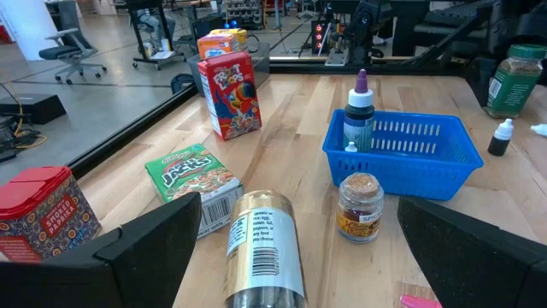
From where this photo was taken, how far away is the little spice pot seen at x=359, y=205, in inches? 10.9
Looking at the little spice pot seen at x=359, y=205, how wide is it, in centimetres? 4.4
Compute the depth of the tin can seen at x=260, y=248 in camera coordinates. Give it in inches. 8.7
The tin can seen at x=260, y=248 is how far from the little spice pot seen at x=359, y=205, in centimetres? 11.4
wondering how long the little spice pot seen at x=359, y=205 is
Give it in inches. 2.9
